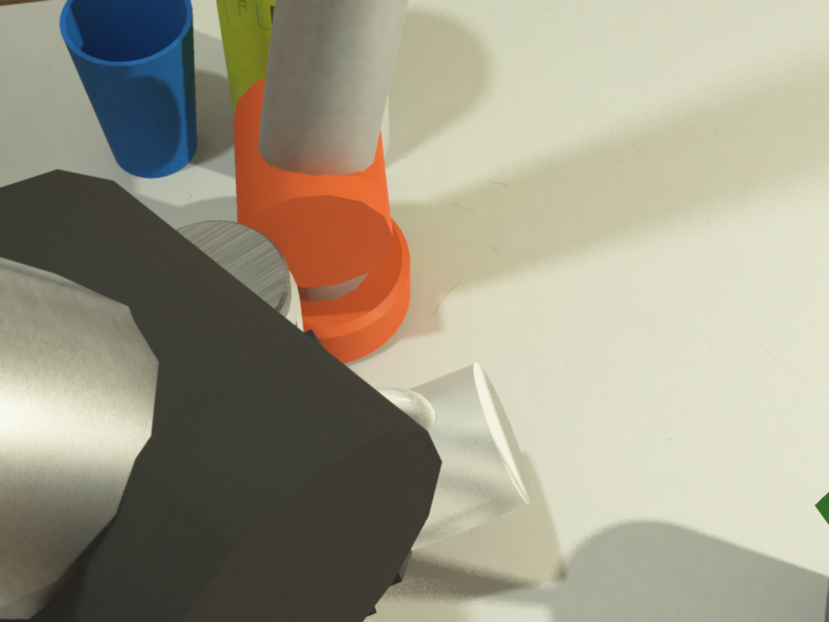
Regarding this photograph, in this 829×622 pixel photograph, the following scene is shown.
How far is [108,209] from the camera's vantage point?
0.40 meters

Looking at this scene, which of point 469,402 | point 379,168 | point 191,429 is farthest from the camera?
point 379,168

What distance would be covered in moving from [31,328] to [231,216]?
54.5 centimetres

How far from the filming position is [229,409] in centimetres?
35.6

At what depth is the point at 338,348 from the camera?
0.80 metres

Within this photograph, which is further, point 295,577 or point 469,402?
point 469,402

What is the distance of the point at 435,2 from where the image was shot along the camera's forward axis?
96.6 centimetres

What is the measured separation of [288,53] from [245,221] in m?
0.09

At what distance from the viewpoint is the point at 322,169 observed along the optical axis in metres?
0.71

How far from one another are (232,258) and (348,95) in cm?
8.9

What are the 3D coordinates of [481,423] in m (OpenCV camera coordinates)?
(0.028, 0.048, 0.659)

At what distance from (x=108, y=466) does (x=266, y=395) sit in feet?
0.14

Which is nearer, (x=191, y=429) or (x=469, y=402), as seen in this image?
(x=191, y=429)

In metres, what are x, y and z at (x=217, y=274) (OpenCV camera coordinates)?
(-0.052, -0.009, 0.405)

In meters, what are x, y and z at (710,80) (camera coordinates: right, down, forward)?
(0.177, -0.138, 0.928)

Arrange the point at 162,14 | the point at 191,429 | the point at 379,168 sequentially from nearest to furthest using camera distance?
the point at 191,429, the point at 379,168, the point at 162,14

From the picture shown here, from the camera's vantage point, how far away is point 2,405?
316 mm

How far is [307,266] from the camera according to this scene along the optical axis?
75.1 cm

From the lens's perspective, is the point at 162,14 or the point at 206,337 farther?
the point at 162,14

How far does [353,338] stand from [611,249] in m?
0.16

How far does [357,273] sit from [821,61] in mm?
351

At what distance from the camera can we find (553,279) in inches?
33.34

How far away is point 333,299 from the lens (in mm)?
798
